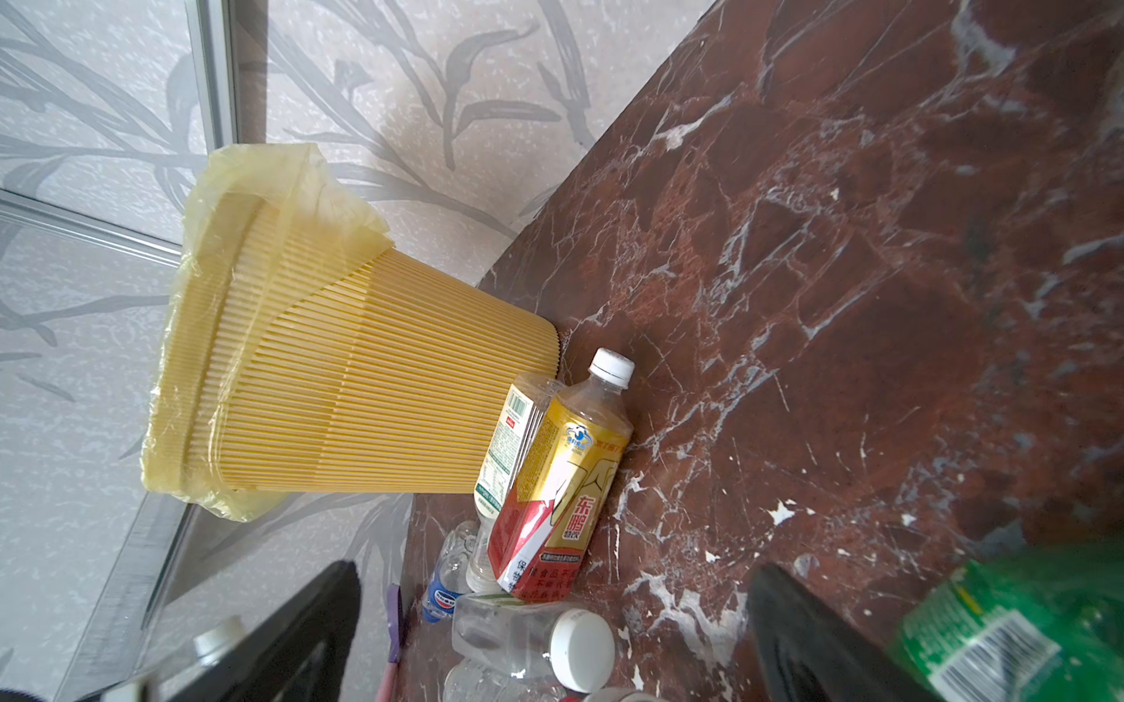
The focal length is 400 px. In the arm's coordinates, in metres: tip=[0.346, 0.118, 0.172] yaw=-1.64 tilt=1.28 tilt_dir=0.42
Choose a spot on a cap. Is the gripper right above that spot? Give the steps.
Cap: at (583, 647)
Where the gripper would land: (859, 588)
Error right in the picture ≈ -0.148 m
Error up in the picture ≈ -0.024 m
Picture right, in the arm's axes = (cos(yaw), sin(yaw)) = (cos(-1.64), sin(-1.64)) = (-0.069, -0.998)
Picture up, in the arm's axes = (-sin(yaw), cos(yaw)) = (0.998, -0.069)
Move = error right * picture right + error up * picture up = -0.148 * (-0.069, -0.998) + (-0.024) * (0.998, -0.069) = (-0.014, 0.149) m
Target = tip + move = (0.346, 0.118) + (-0.014, 0.149) = (0.332, 0.267) m
Distance to move = sqrt((-0.014)^2 + 0.149^2) = 0.150 m
Lined up (within 0.02 m)? 0.150 >= 0.02, so no
